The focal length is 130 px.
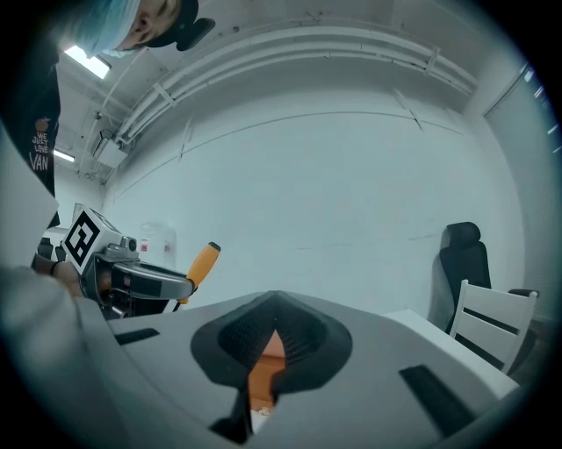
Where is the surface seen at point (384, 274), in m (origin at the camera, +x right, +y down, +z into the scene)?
(0.627, 0.316, 0.655)

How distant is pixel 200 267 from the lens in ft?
0.53

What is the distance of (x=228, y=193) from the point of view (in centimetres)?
98.6

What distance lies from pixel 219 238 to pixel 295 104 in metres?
1.39

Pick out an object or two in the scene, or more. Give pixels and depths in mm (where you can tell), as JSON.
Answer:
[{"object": "screwdriver handle", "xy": [203, 264], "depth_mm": 163}, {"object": "box", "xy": [266, 373]}]

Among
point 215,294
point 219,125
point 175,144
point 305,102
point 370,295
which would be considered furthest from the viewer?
point 175,144

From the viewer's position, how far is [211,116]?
1.28 m

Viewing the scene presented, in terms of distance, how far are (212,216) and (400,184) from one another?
4.614 ft

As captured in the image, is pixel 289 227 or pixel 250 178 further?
pixel 250 178

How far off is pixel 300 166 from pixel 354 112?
75.7 cm

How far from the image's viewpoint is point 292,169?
2.938ft

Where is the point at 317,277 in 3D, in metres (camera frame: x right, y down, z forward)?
(0.219, 0.326, 0.744)

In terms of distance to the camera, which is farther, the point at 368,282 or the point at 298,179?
the point at 298,179

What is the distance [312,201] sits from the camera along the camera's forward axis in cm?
82.9

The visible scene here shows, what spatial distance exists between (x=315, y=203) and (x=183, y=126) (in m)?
2.16

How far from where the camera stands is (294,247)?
80.5 cm

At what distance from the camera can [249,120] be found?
3.585ft

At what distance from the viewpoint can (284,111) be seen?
1020 mm
